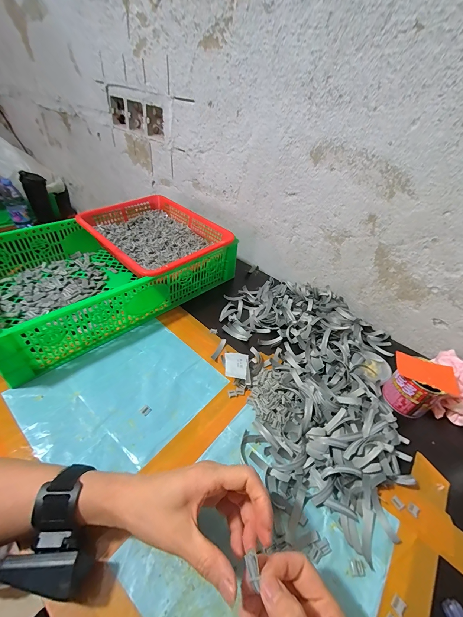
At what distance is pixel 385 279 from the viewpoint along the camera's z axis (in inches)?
19.74

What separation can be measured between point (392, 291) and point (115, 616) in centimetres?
57.8

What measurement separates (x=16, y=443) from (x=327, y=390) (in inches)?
16.61

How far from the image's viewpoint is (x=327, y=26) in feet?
1.293

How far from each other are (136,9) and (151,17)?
0.048 metres

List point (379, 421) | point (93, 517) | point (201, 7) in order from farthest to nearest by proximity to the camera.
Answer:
point (201, 7)
point (379, 421)
point (93, 517)

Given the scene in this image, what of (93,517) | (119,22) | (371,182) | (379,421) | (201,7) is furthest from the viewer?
(119,22)

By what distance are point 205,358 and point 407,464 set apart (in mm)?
323

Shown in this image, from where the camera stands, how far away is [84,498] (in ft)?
0.785

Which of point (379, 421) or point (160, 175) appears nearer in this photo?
point (379, 421)

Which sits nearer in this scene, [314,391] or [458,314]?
[314,391]

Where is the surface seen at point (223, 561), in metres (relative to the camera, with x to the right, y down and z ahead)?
(-0.006, 0.194, 0.201)

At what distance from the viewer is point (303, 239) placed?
0.577 meters

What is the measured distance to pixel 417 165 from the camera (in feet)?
1.304

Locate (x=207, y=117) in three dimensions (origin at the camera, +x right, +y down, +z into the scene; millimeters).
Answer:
(-55, -434, 599)

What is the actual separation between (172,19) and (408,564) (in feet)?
3.143

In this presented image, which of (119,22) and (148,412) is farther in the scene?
(119,22)

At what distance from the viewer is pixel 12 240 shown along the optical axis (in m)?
0.511

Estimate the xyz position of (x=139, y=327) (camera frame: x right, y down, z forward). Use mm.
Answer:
(-171, 36, 492)

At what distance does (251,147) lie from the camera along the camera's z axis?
0.559 metres

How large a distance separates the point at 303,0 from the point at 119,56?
1.736ft

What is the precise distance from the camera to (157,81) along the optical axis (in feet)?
2.102

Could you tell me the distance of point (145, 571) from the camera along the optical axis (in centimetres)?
25.5
